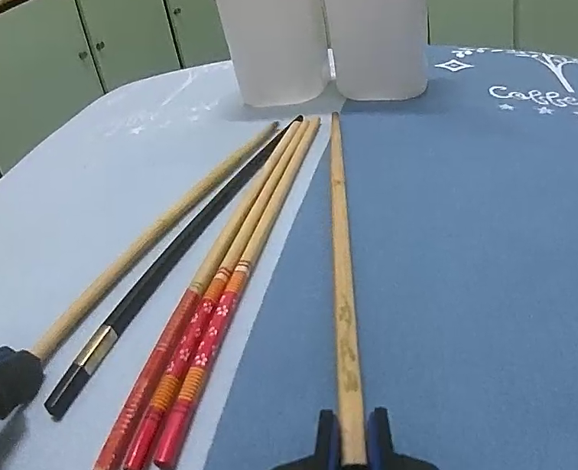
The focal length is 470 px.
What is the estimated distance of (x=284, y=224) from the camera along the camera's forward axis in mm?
213

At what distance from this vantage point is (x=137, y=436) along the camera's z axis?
0.128m

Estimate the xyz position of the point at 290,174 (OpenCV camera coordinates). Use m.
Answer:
(0.000, -0.032, 0.244)

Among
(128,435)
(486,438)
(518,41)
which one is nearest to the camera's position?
(486,438)

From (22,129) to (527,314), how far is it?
1.613 meters

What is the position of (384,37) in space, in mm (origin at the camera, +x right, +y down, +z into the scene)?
(60, -136, 295)

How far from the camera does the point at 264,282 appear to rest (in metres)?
0.183

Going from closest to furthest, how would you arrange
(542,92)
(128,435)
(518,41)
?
(128,435) < (542,92) < (518,41)

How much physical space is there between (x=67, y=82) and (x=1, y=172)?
0.379 metres

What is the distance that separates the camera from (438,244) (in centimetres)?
18.0

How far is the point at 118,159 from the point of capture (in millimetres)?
333

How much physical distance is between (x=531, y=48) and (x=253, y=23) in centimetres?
168.3

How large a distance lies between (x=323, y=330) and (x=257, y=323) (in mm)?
25

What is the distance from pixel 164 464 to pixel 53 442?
51 millimetres

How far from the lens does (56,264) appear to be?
9.18 inches

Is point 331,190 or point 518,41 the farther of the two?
point 518,41

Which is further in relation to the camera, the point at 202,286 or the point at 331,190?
the point at 331,190

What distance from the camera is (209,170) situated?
279 mm

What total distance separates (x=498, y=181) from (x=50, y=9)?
163.2 centimetres

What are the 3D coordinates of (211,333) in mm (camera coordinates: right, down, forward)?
(-27, 33, 159)

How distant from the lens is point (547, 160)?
222 millimetres

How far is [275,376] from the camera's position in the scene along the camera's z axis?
0.143 m

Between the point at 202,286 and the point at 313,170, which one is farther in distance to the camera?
the point at 313,170
